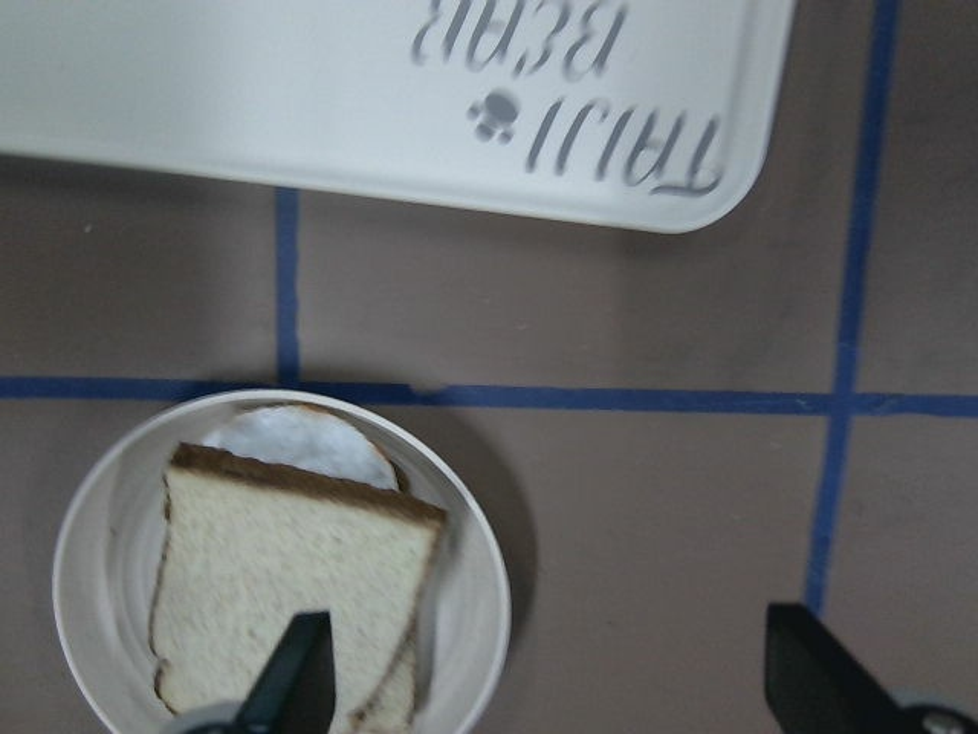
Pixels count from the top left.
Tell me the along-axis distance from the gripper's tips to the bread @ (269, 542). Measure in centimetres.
About 12.2 centimetres
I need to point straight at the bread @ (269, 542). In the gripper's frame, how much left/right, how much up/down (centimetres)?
Left by 10.1 centimetres / down by 2.6 centimetres
